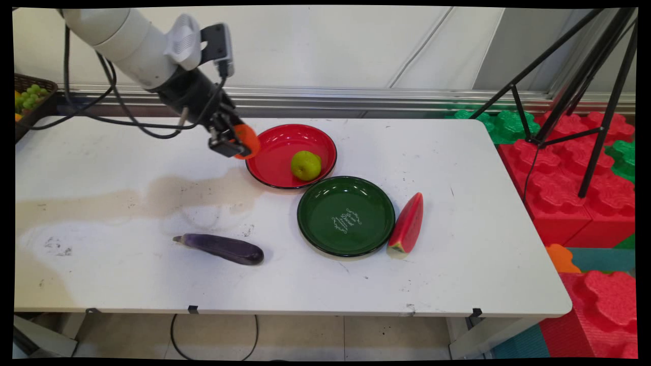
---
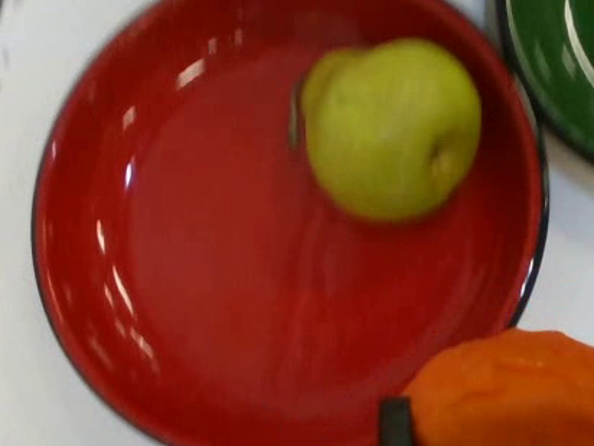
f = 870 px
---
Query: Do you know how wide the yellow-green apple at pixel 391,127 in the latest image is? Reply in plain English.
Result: To grasp the yellow-green apple at pixel 391,127 in the latest image, the gripper must open about 7.8 cm.
